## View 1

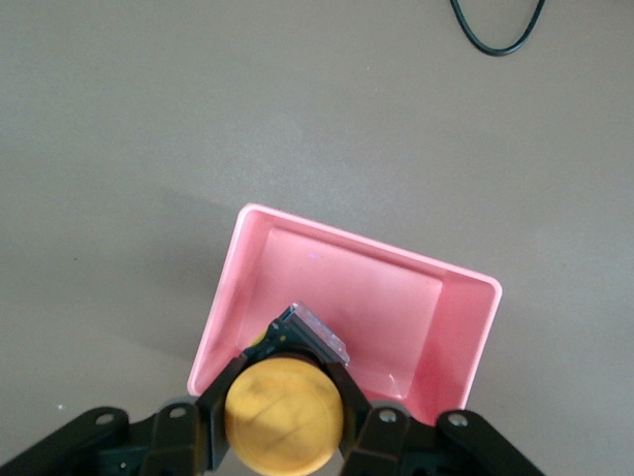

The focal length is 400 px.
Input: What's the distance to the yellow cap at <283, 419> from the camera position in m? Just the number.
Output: 0.121
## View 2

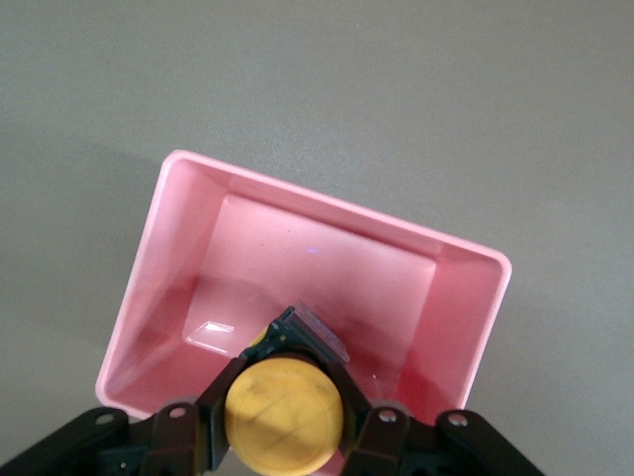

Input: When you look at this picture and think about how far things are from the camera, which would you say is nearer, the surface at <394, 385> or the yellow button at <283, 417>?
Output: yellow button at <283, 417>
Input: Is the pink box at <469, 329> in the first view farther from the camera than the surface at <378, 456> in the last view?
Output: Yes
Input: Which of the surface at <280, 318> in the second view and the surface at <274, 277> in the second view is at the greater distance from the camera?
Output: surface at <274, 277> in the second view
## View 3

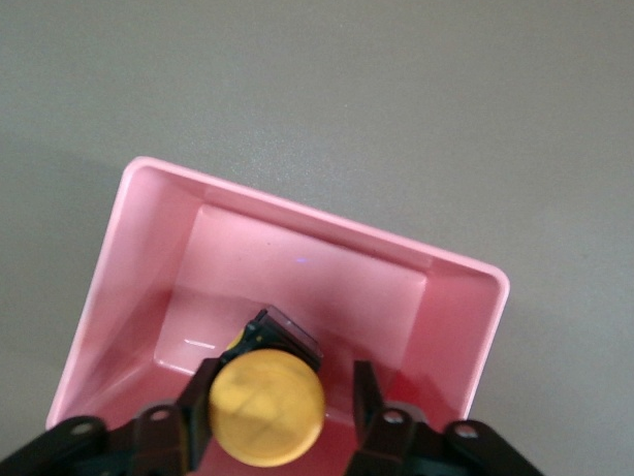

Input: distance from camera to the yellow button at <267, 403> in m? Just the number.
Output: 0.134
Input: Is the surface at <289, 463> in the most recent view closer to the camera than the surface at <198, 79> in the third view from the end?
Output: Yes
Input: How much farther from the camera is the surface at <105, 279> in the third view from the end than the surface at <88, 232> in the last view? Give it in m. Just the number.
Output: 0.070
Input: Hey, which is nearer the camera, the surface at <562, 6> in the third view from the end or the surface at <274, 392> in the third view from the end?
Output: surface at <274, 392> in the third view from the end
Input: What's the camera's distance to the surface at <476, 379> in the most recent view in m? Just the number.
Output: 0.145
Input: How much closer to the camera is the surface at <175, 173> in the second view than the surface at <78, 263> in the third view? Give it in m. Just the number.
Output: 0.050
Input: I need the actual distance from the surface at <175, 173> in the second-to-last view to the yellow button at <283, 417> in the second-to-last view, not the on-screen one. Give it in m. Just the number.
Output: 0.102
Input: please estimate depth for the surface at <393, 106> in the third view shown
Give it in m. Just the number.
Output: 0.211
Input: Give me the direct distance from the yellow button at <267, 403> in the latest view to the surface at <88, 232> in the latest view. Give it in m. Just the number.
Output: 0.143
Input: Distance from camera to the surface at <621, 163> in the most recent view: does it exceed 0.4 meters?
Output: No
